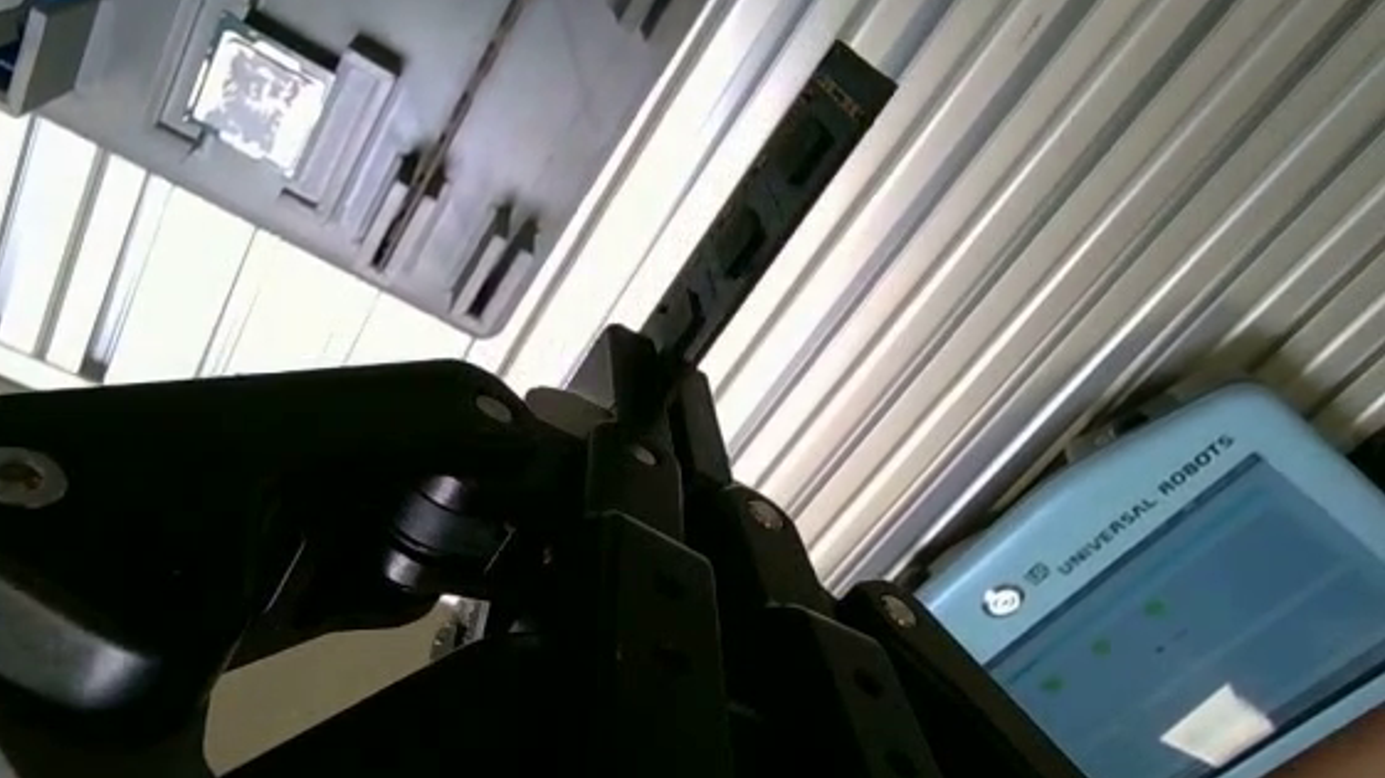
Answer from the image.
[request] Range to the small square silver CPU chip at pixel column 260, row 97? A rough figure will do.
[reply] Roughly 30 centimetres.
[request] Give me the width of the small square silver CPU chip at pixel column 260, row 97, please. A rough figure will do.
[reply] Roughly 4 centimetres.
